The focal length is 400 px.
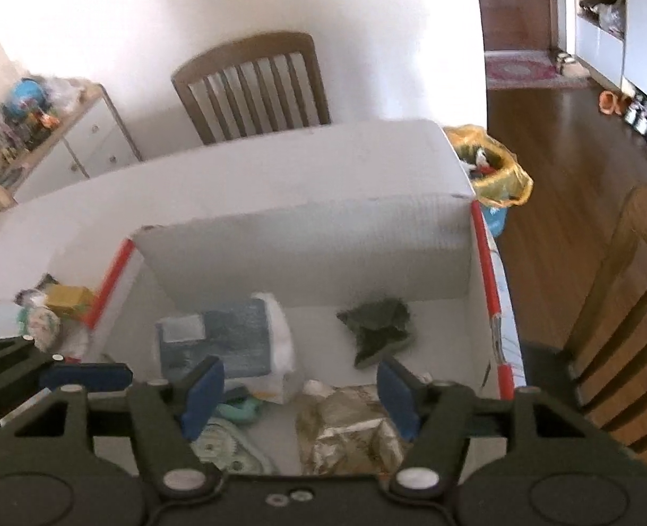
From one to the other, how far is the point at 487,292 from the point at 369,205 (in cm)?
10.3

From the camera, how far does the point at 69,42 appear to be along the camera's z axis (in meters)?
1.032

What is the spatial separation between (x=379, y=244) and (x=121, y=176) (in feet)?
1.866

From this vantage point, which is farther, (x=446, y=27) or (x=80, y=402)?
(x=446, y=27)

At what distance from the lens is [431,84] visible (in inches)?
46.50

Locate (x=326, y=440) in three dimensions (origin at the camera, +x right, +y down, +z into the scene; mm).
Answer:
(3, 104, 216)

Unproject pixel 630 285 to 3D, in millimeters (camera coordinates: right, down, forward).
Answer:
(1006, 63, 1003)

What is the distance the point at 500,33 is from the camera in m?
2.281

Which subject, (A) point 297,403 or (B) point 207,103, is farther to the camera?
(B) point 207,103

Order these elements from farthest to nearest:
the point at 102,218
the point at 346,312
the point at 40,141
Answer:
the point at 40,141, the point at 102,218, the point at 346,312

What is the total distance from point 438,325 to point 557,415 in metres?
0.241

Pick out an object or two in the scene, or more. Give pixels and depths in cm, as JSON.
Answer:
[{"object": "dark bag", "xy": [377, 330], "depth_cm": 29.5}, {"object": "yellow bag", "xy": [501, 174], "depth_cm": 110.9}, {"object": "box", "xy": [311, 234], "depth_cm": 29.3}, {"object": "foil packet", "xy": [347, 432], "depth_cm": 21.7}]

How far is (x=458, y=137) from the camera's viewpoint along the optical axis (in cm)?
123.1

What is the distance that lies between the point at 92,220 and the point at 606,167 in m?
1.974

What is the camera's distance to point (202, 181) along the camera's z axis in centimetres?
55.4

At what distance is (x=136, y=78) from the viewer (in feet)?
3.839

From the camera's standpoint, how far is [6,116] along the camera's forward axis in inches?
39.90

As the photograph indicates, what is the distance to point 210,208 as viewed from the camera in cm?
50.2
